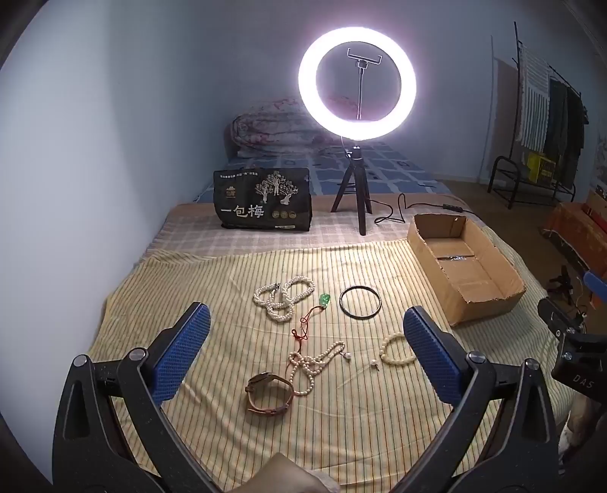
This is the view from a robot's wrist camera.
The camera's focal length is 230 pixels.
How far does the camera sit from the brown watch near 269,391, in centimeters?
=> 25.3 cm.
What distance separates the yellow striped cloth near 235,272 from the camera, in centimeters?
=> 44.0 cm.
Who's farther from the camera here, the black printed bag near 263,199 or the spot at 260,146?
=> The spot at 260,146.
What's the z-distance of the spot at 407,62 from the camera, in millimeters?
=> 362 mm.
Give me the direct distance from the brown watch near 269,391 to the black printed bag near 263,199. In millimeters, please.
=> 407 mm.
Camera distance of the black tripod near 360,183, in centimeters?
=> 52.7 cm.
